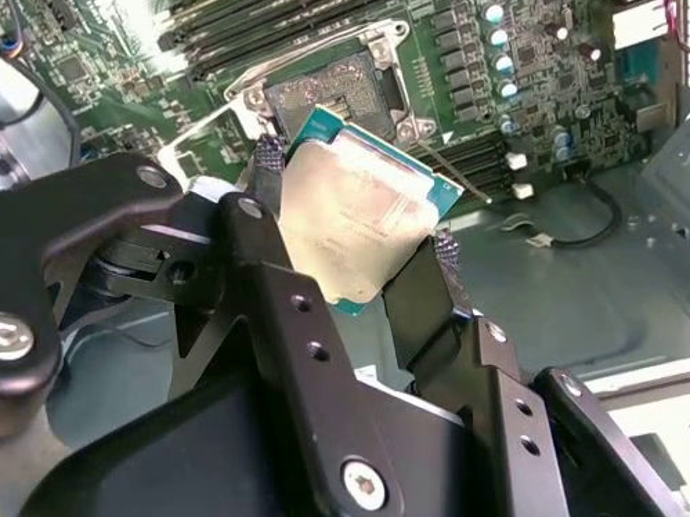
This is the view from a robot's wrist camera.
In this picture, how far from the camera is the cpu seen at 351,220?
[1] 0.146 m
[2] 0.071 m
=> [1] 0.146 m
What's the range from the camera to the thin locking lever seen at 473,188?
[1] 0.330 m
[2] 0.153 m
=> [1] 0.330 m
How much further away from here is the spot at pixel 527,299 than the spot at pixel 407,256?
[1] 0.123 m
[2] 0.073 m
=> [1] 0.123 m
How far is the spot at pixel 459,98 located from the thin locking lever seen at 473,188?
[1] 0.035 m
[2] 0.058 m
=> [2] 0.058 m
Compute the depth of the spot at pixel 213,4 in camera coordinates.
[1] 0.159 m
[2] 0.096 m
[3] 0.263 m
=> [3] 0.263 m
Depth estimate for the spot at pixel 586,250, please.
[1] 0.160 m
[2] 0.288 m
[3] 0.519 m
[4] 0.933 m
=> [2] 0.288 m
